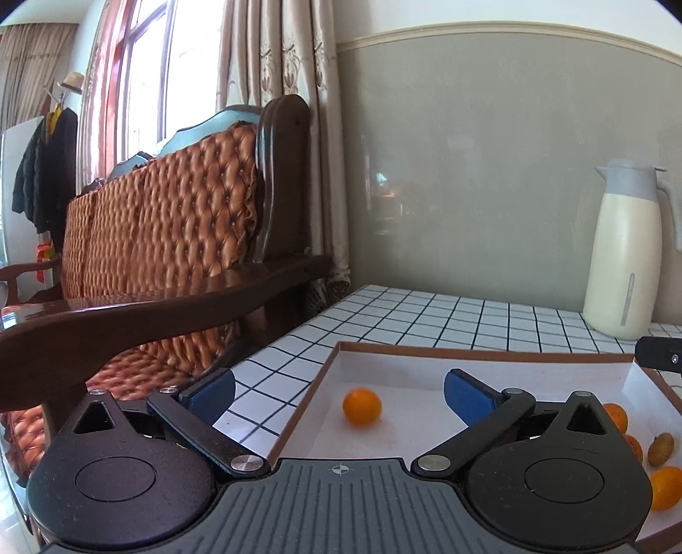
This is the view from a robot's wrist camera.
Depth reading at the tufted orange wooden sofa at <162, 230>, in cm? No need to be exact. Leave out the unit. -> 68
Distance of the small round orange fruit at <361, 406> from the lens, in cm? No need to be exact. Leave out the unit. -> 24
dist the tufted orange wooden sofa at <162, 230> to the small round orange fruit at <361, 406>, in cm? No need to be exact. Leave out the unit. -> 67
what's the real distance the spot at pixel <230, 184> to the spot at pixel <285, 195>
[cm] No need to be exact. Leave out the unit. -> 11
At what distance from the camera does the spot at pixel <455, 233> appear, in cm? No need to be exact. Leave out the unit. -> 58
